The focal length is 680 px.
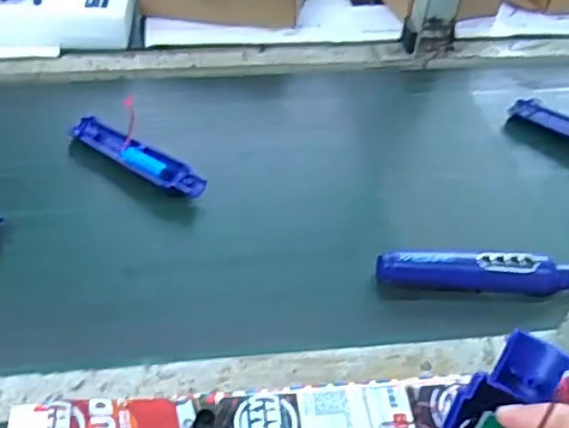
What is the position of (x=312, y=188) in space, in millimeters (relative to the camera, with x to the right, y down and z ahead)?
(29, -27, 715)

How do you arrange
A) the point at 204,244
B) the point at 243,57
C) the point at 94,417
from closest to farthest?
the point at 94,417 < the point at 204,244 < the point at 243,57

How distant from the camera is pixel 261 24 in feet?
2.870

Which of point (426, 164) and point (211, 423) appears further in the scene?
point (426, 164)

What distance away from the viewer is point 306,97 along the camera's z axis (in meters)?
0.817

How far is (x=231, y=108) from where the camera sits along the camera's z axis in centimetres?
78.0

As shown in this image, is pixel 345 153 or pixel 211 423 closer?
pixel 211 423

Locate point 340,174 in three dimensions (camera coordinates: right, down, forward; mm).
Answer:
(59, -42, 738)

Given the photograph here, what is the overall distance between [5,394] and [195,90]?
42.0cm

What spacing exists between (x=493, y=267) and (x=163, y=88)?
0.413m

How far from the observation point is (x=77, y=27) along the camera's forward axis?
83.5cm

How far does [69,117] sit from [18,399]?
0.339 meters

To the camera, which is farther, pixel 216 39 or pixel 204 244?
pixel 216 39

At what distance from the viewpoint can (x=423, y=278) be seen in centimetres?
59.3

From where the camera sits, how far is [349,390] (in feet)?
1.646

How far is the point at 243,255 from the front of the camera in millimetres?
653

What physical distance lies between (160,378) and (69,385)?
6.8 centimetres

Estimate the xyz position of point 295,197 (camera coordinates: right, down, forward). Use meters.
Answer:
(0.011, -0.017, 0.702)

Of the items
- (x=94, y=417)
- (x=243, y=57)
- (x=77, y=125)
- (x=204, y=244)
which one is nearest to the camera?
(x=94, y=417)

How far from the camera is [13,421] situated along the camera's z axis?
465mm

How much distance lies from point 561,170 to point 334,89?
0.271m

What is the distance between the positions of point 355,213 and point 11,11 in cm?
50.5

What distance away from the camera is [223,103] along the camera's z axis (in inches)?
30.81
